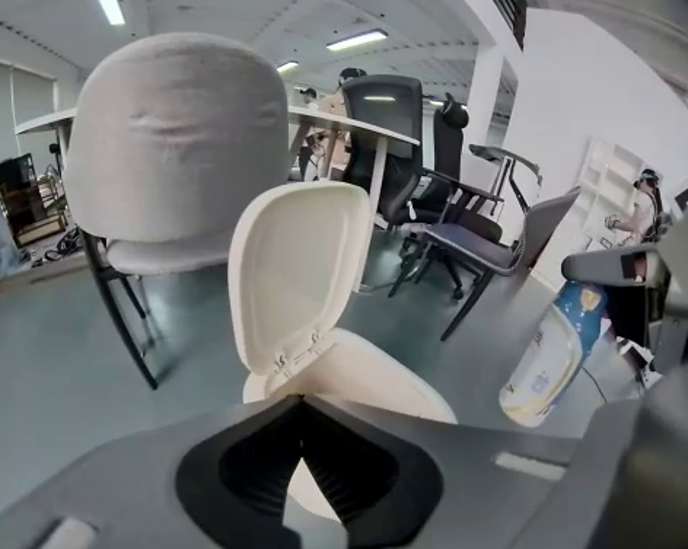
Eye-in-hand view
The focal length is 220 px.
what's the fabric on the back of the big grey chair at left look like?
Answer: It's plain grey with a few wrinkles across the middle.
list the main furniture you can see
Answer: Chairs, a table, white shelving
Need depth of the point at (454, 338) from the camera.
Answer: 102.5cm.
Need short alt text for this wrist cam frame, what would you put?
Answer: Gripper facing an open bin in an office
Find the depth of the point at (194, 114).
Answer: 17.4cm.
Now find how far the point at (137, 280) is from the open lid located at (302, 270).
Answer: 108.7cm.
